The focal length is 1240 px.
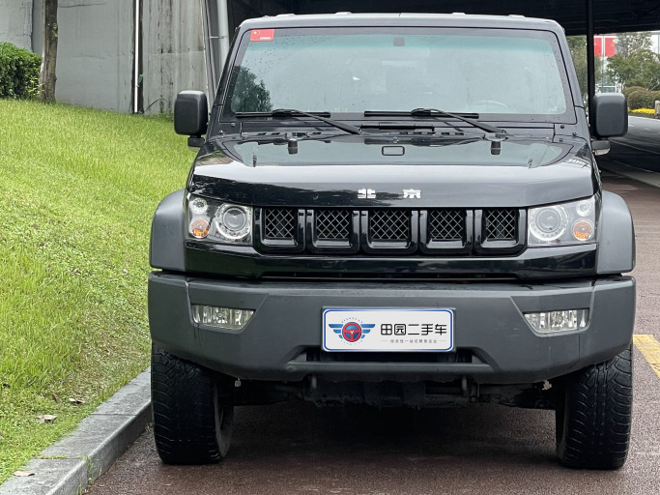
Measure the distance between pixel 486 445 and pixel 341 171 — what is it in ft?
5.37

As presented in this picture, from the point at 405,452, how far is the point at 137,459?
3.92ft

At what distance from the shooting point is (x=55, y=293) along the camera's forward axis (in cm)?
777

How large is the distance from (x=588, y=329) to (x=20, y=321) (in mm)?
3419

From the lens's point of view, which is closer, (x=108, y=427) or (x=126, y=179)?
(x=108, y=427)

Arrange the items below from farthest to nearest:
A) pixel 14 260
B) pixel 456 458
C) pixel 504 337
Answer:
pixel 14 260 > pixel 456 458 > pixel 504 337

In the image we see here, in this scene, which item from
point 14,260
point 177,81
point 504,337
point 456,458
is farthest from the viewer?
point 177,81

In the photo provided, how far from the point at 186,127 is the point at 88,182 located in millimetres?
7463

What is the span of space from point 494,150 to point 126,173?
33.0ft

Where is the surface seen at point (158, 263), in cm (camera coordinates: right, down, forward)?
(-70, 6, 508)

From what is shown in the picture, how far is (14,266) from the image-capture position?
26.1 ft

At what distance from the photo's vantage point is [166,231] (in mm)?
5114

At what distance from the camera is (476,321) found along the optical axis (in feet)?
15.4

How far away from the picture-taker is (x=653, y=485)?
202 inches

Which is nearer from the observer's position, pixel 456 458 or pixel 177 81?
pixel 456 458

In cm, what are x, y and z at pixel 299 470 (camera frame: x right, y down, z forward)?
(-13, 95, 537)

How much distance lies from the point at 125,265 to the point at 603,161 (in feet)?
87.2

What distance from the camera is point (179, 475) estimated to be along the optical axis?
5.29 m

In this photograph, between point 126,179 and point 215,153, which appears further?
point 126,179

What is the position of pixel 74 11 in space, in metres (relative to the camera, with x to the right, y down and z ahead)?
(-5.85, -5.42, 28.31)

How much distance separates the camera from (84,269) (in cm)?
893

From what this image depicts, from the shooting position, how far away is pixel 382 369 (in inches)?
187

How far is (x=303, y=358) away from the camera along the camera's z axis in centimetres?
478
